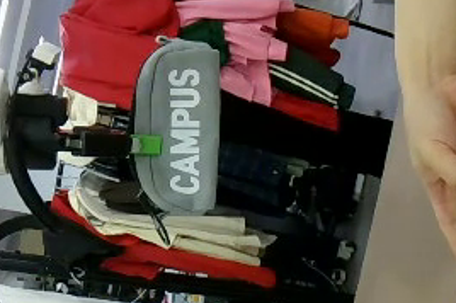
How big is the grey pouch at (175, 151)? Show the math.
Physical size ≈ 20.5 cm
Opposite edges: (173, 213), (179, 40)
Size in the image = √((179 − 173)² + (213 − 40)²) = 173 px
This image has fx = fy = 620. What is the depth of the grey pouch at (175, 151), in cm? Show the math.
Distance = focal length × physical size ÷ size in the image = 620 × 20.5 ÷ 173 = 73.5 cm
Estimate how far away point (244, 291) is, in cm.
218.9
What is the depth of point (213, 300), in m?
2.604
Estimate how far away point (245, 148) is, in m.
1.988
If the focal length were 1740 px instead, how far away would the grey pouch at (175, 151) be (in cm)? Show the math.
Distance = focal length × physical size ÷ size in the image = 1740 × 20.5 ÷ 173 = 206.2 cm
